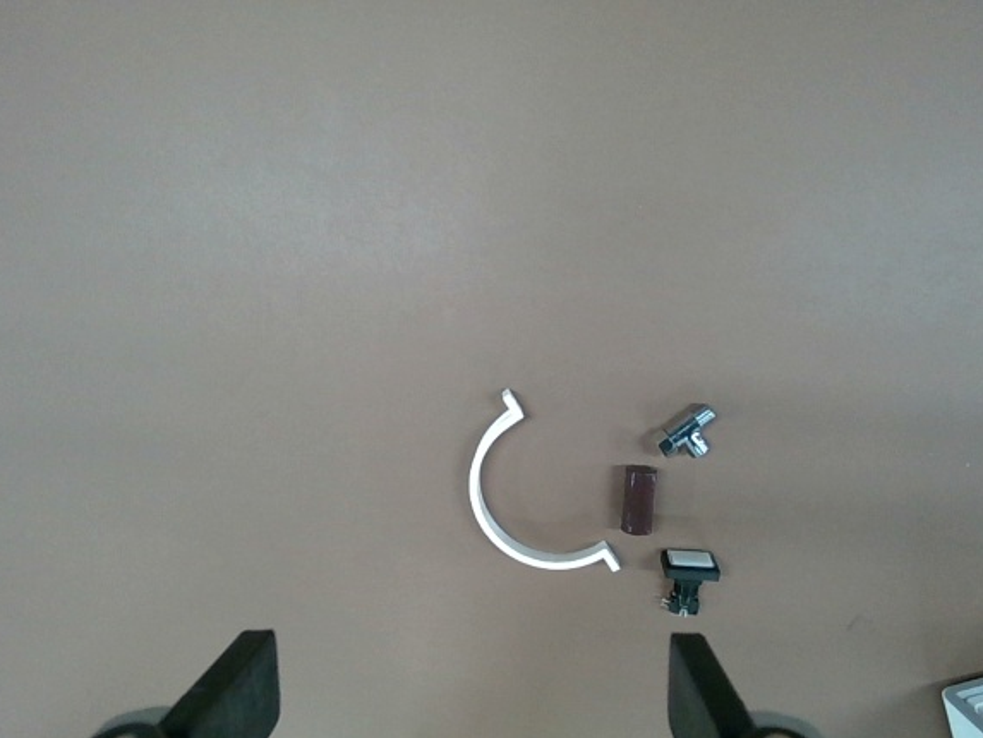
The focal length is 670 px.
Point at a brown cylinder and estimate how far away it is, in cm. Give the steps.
Pixel: (637, 522)
Endpoints: (636, 535), (641, 466)
Size in the image = sqrt((641 - 636)^2 + (535 - 466)^2) = 69 px
Physical size ≈ 6.5 cm
Distance from the camera = focal length * physical size / size in the image = 670 * 6.5 / 69 = 63.1 cm
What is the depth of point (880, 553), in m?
0.637
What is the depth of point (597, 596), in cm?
65.8
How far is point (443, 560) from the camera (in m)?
0.659
